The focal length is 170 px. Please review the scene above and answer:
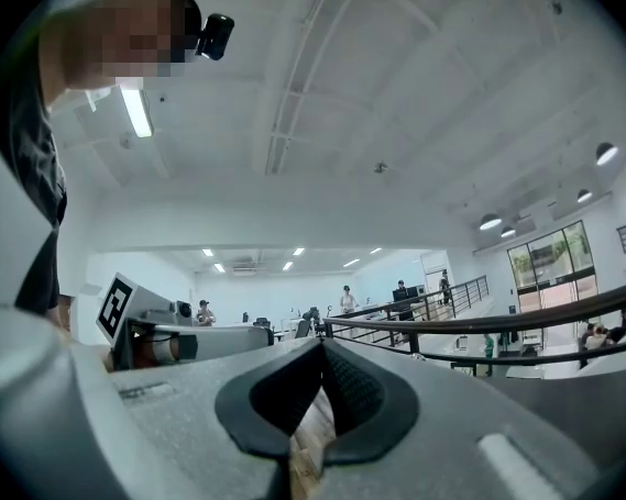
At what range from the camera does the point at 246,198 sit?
91.21 inches

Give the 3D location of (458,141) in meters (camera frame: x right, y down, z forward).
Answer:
(2.570, -2.000, 2.042)

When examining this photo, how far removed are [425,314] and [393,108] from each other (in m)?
4.025

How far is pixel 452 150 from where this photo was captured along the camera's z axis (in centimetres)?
224.5

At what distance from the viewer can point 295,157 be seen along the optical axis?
243.2 centimetres

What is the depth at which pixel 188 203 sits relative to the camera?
6.686 feet

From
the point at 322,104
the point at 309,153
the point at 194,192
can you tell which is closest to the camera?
the point at 322,104

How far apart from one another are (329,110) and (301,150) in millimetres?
715

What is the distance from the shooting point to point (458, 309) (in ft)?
11.256

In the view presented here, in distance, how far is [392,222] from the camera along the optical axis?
309.1 cm

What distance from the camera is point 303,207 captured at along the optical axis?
2.562 meters

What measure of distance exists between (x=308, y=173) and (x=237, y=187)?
1198 millimetres

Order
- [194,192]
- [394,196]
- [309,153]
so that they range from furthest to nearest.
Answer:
[394,196] > [309,153] > [194,192]

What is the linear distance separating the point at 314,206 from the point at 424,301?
321.3cm

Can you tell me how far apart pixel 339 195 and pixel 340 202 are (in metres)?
0.149

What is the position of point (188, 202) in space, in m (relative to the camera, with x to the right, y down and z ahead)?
(-1.775, -0.677, 2.039)

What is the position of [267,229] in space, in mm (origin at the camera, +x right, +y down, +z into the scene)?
(-645, -299, 2328)

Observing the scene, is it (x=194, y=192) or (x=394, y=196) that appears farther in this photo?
(x=394, y=196)

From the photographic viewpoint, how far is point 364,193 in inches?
117.78

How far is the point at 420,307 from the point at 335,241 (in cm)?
253.6

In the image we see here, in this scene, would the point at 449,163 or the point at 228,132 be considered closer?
the point at 228,132

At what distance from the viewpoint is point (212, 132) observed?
1.710 m

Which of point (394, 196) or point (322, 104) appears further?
point (394, 196)
